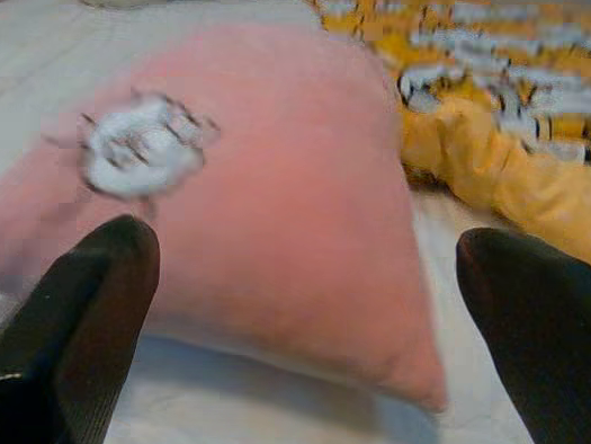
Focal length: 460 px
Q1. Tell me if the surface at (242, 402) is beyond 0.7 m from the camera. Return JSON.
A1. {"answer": false}

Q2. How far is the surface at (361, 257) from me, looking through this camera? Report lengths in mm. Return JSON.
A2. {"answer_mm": 243}

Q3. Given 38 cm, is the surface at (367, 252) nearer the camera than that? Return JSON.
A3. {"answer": true}

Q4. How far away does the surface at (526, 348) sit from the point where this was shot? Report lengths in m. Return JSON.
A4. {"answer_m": 0.082}

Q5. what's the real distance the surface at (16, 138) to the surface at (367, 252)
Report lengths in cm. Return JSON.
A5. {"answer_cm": 42.7}

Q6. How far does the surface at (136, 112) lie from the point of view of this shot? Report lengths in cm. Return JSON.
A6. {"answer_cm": 27.8}

